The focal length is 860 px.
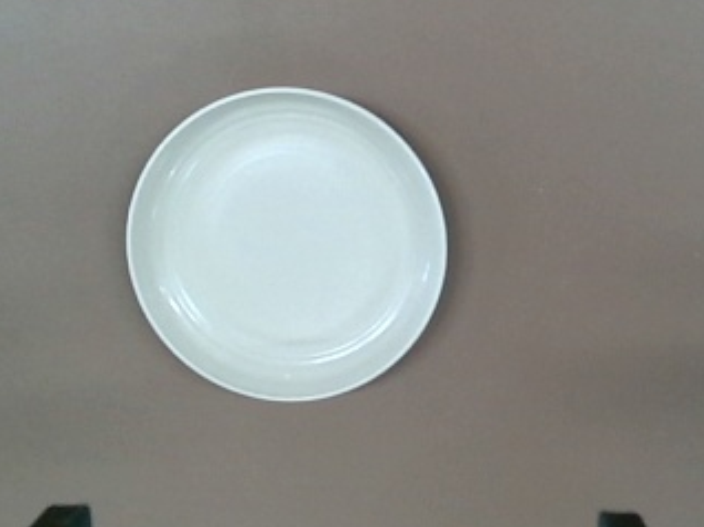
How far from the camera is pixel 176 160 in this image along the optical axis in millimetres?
538

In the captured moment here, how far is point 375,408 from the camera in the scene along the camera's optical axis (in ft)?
1.899

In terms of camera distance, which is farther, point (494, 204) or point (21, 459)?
point (21, 459)

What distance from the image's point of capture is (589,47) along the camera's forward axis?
0.515 metres

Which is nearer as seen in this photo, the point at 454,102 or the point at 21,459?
the point at 454,102

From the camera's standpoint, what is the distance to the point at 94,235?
0.572m

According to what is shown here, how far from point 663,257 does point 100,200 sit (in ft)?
1.198

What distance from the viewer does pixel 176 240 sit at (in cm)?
55.7

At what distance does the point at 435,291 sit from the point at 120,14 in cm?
26.2

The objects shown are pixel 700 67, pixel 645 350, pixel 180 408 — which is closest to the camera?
pixel 700 67

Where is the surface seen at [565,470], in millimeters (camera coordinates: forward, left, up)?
(575, -144, -139)

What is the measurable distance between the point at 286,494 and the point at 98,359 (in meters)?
0.157

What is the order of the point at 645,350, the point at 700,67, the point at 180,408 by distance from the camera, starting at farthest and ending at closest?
the point at 180,408 → the point at 645,350 → the point at 700,67

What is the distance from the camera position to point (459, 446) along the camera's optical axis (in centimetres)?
57.9

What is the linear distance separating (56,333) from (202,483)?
0.466 ft

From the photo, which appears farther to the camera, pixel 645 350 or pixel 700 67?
pixel 645 350

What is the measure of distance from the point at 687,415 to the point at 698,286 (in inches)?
3.44

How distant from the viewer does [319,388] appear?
0.560 metres

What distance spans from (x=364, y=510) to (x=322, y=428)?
6.5 centimetres

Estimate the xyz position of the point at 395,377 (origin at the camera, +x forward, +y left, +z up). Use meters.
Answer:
(0.573, -0.029, -0.075)

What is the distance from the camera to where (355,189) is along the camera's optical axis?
1.781ft

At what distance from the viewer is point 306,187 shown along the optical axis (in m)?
0.546

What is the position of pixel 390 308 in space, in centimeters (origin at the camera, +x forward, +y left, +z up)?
(55.2, -2.5, -2.9)
